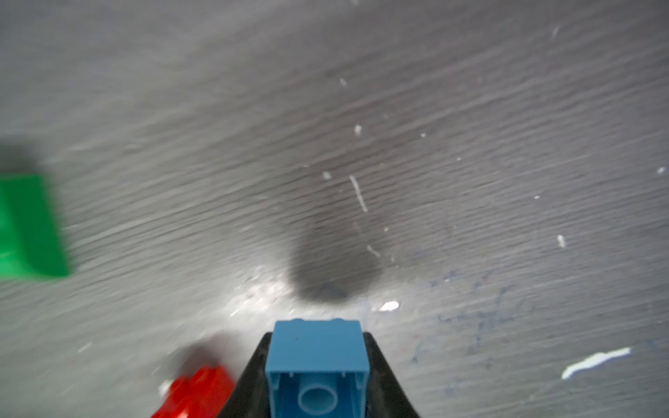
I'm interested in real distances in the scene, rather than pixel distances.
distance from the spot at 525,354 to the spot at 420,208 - 9.6 cm.
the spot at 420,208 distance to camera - 10.3 cm.
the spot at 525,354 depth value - 12.2 cm.
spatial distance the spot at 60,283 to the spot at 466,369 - 21.8 cm.
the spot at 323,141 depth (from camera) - 9.7 cm.
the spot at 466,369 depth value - 12.6 cm.
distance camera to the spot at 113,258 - 11.6 cm.
